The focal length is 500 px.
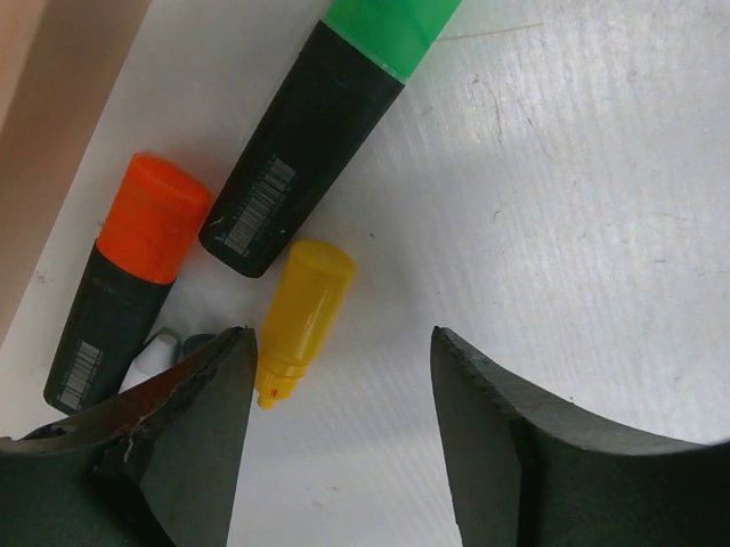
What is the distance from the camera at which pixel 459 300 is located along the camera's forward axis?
156 millimetres

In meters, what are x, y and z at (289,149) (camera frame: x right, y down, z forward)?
(-0.020, -0.032, 0.129)

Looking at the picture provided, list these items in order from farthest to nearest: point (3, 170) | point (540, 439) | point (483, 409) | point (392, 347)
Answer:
point (392, 347) → point (3, 170) → point (483, 409) → point (540, 439)

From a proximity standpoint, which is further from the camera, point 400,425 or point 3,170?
point 400,425

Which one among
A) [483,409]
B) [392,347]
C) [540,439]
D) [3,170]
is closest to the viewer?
[540,439]

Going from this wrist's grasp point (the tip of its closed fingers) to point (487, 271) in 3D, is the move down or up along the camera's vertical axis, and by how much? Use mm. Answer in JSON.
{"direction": "up", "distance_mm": 20}

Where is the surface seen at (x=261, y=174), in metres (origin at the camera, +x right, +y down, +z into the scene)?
(-0.028, -0.027, 0.134)

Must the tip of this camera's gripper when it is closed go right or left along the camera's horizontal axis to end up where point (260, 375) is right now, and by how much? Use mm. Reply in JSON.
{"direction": "left", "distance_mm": 26}

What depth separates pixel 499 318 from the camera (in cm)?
15.6

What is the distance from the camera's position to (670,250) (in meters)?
0.144

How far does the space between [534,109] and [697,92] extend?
4.0 centimetres

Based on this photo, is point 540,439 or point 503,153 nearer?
point 540,439

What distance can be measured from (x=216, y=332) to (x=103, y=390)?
44mm

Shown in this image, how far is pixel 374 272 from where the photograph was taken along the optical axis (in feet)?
0.509

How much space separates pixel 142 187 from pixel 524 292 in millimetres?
117

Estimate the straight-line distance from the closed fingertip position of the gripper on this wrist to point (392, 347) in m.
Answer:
0.022

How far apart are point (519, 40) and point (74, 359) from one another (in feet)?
0.546

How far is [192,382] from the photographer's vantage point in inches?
3.79

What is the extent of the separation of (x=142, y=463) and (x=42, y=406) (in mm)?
161

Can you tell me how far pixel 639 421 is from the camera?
0.165 meters

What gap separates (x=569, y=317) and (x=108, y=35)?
154 millimetres

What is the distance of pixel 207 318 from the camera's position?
167mm

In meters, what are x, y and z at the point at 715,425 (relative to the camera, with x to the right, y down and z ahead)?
(0.114, 0.049, 0.162)

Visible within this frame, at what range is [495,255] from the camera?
0.490ft

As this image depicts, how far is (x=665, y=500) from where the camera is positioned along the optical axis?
45 millimetres

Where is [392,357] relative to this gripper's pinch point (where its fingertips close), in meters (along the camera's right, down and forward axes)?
(0.016, 0.008, 0.016)
